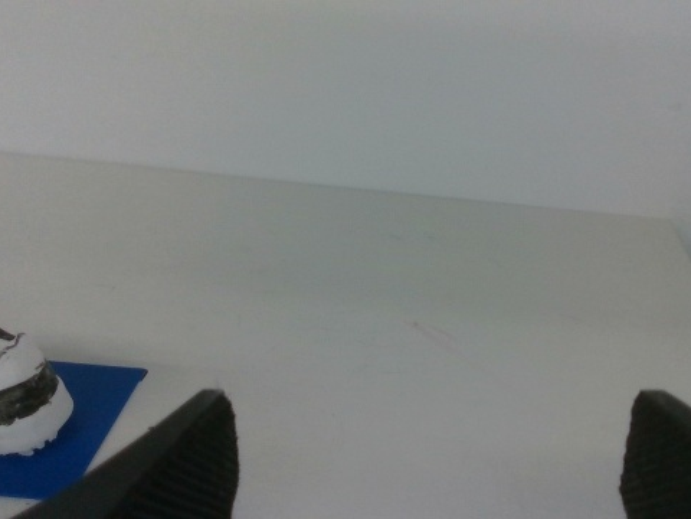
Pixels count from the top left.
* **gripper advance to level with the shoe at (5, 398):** 18.4 cm.
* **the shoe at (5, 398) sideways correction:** 20.7 cm to the left.
